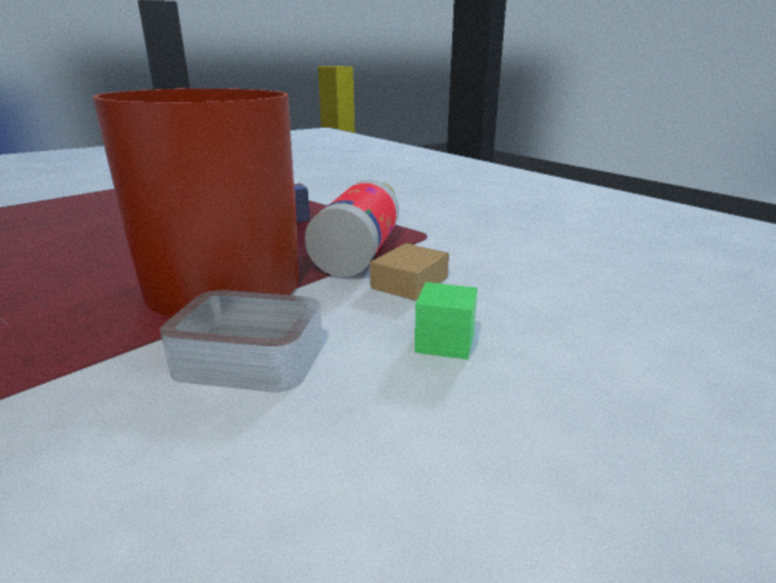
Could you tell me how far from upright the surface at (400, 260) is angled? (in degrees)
90°
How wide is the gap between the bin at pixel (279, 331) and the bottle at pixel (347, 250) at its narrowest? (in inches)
4 inches
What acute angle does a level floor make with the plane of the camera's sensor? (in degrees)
65°
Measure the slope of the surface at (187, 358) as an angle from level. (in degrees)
90°
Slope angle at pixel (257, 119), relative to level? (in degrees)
90°
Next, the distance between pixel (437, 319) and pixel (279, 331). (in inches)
4 inches
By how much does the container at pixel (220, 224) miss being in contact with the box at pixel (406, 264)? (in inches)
2 inches
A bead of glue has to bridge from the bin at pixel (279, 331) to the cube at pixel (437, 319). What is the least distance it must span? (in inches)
2 inches
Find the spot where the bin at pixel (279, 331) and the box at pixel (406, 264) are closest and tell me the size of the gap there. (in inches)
3 inches
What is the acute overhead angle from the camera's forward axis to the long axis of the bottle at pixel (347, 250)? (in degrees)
12°
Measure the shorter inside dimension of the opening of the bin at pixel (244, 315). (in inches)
2 inches
